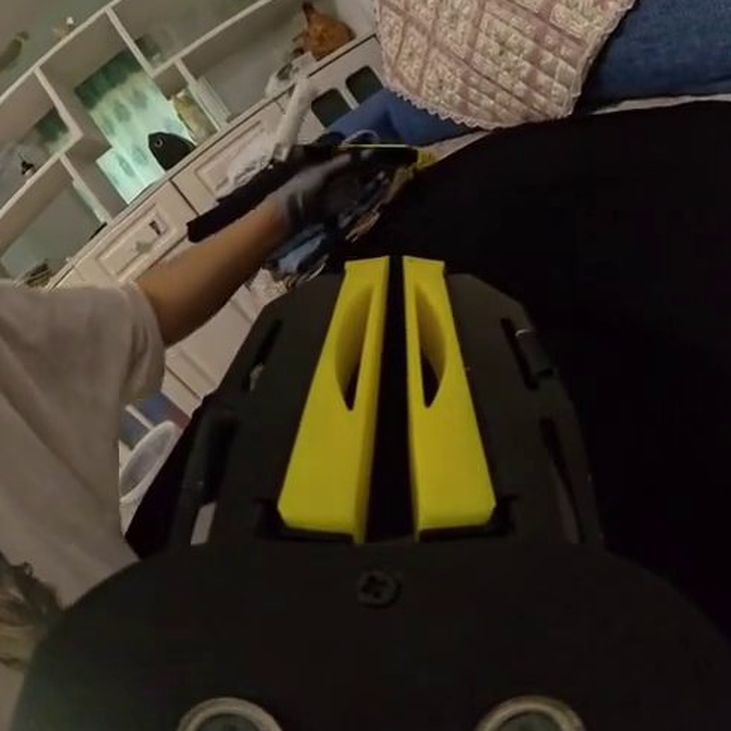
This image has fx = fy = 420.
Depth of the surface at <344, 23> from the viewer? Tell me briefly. The surface at <344, 23> is at a depth of 1502 mm.
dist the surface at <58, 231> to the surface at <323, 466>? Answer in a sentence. The distance from the surface at <58, 231> to the surface at <323, 466> is 2545 mm.
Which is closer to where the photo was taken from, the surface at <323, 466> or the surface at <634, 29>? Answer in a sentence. When the surface at <323, 466> and the surface at <634, 29> are compared by distance to the camera, the closer is the surface at <323, 466>.
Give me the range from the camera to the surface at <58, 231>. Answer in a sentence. The surface at <58, 231> appears at a camera distance of 1869 mm.
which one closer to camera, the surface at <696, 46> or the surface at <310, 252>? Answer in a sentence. In the depth comparison of the surface at <696, 46> and the surface at <310, 252>, the closer one is the surface at <696, 46>.
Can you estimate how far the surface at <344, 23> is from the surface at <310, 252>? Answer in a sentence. The surface at <310, 252> and the surface at <344, 23> sit about 1439 mm from each other.
